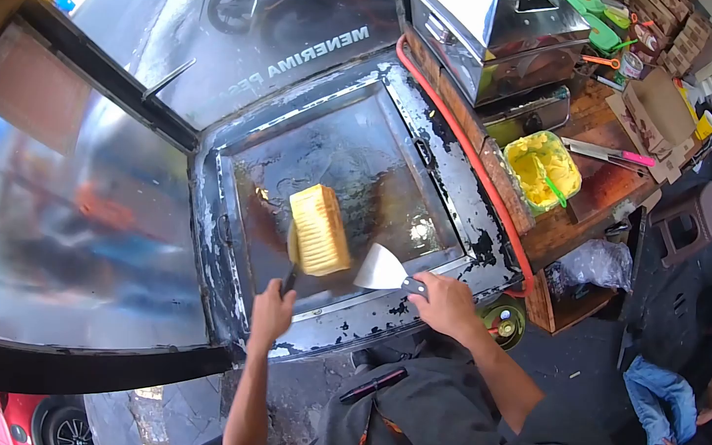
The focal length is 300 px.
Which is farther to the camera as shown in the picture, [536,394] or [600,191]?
[600,191]

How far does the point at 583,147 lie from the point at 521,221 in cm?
30.1

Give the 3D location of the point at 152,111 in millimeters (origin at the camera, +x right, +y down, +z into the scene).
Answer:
(-542, -285, 633)

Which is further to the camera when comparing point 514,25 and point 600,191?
point 600,191

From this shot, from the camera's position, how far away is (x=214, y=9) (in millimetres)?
1986

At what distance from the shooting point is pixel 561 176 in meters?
0.499

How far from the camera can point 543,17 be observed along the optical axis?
367 millimetres

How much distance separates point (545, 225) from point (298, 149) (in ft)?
2.054

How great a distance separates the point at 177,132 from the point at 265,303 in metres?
0.606

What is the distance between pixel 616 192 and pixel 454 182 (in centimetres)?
42.5

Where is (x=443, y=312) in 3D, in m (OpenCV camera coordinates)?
(0.126, 0.130, 0.411)

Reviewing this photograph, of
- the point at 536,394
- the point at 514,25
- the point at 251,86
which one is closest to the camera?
the point at 536,394

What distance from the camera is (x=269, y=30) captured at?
1790 millimetres

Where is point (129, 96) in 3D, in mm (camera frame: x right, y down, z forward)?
(-568, -302, 551)

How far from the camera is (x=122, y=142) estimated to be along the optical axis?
725 millimetres

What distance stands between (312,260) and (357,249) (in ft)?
0.364

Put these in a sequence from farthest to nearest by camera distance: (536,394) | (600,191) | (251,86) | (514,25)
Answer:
(251,86), (600,191), (514,25), (536,394)

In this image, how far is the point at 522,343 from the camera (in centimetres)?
121.2

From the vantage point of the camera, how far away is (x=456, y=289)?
0.427 meters

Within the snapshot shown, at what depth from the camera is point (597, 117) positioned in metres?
0.586

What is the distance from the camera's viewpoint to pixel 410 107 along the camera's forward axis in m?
0.714

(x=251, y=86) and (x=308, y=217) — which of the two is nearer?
(x=308, y=217)

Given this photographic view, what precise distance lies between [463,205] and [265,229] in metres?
0.468
